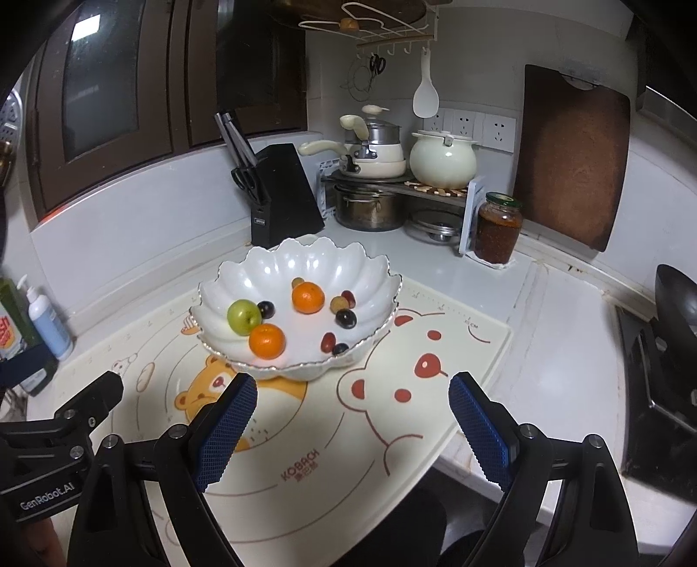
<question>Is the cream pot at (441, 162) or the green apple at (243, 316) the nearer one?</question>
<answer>I'd say the green apple.</answer>
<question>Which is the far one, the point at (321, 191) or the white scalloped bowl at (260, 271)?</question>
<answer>Farther: the point at (321, 191)</answer>
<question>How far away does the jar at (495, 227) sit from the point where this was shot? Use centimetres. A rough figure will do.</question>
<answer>Roughly 48 cm.</answer>
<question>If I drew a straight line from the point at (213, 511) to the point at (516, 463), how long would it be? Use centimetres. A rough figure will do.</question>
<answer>The distance is about 26 cm.</answer>
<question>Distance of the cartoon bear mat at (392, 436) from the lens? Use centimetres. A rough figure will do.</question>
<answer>The depth is 25 cm.</answer>
